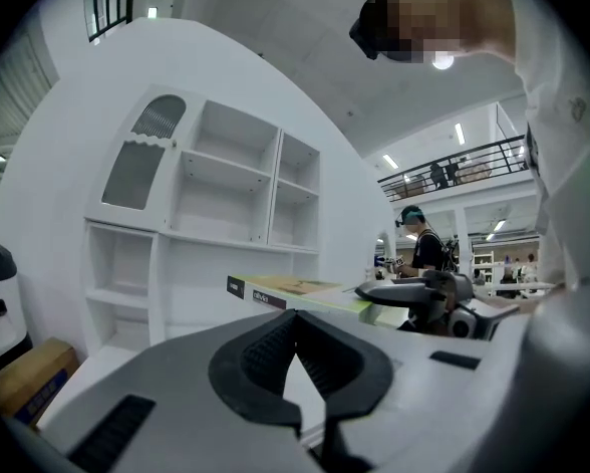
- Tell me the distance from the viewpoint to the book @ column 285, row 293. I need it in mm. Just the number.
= 166
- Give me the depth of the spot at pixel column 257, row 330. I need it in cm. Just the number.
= 7.7
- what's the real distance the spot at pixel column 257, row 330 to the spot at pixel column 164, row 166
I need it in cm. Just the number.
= 64.3
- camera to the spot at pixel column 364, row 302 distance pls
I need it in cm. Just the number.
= 13.7
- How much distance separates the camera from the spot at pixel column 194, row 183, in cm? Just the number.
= 68.3
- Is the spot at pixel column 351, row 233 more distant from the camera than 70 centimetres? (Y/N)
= Y
